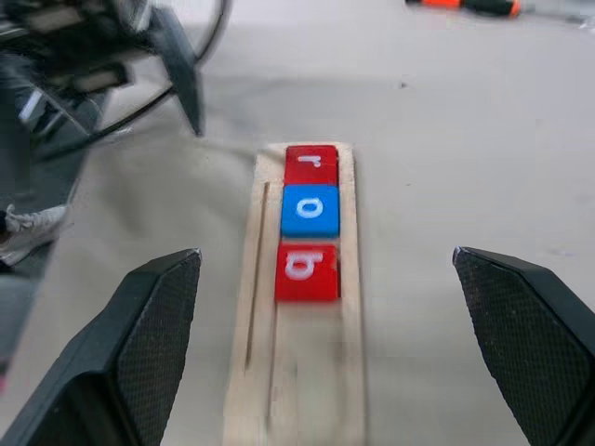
In reality, the blue block is 1.2 in wide.
